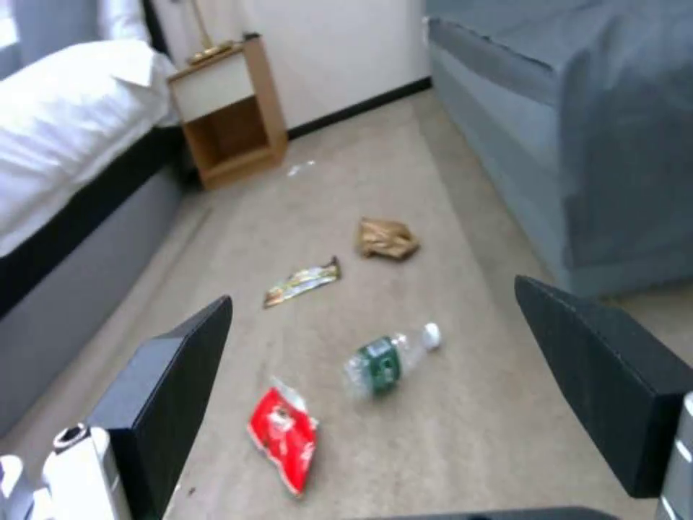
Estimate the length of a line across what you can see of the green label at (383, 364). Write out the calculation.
Physical size: about 5.4 cm
Edges: (367, 370), (399, 359)
Size in the image = sqrt((399 - 367)^2 + (370 - 359)^2) = 34 px
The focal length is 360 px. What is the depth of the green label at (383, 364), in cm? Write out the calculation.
Distance from the camera = focal length * physical size / size in the image = 360 * 5.4 / 34 = 57.2 cm
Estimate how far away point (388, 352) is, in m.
0.576
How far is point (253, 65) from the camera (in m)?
1.630
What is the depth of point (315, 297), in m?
0.866
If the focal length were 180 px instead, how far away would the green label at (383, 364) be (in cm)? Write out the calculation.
Distance from the camera = focal length * physical size / size in the image = 180 * 5.4 / 34 = 28.6 cm
